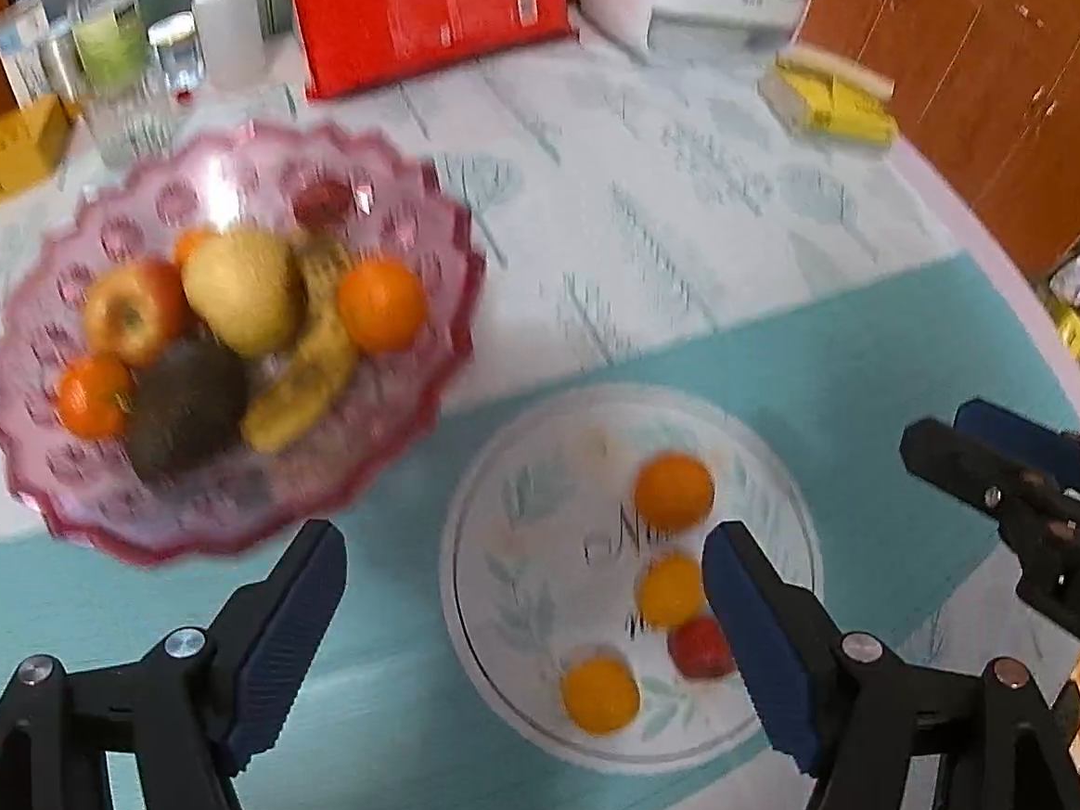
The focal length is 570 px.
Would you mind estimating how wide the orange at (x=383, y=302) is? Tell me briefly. Best guess: 4.0 centimetres.
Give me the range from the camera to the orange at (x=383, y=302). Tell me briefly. The depth is 24.5 centimetres.
